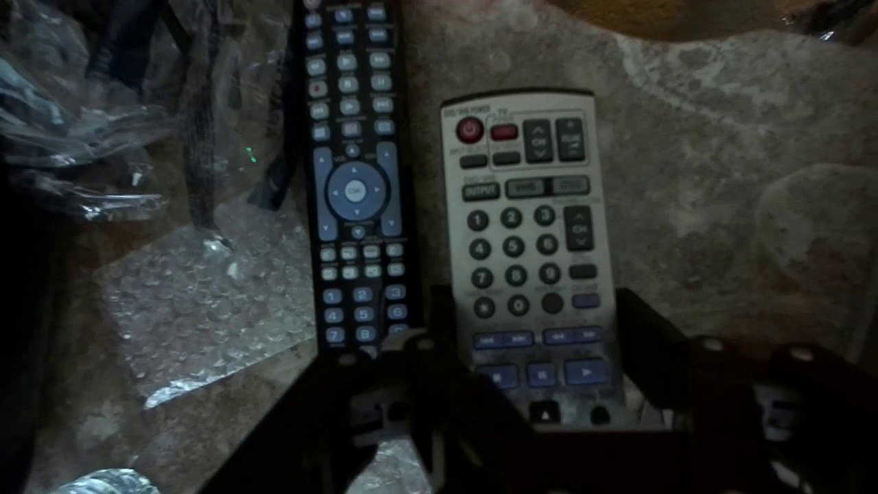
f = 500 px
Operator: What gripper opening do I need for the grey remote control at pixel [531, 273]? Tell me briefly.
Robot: Probably around 48 mm.
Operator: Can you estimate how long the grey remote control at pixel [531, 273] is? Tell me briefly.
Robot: Looks like 101 mm.
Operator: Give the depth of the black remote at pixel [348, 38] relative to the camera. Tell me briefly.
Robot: 214 mm from the camera.
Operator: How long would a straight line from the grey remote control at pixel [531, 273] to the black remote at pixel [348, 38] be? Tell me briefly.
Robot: Around 133 mm.
